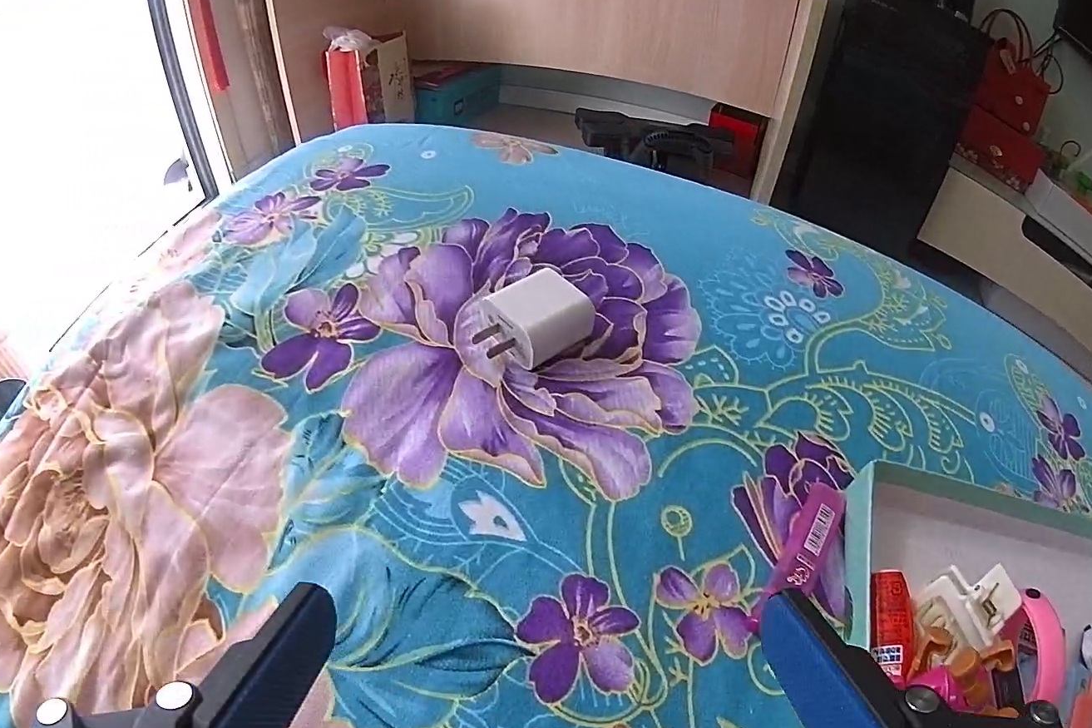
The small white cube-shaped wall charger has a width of 5 cm.
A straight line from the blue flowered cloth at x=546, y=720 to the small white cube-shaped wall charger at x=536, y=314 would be 18 cm long.
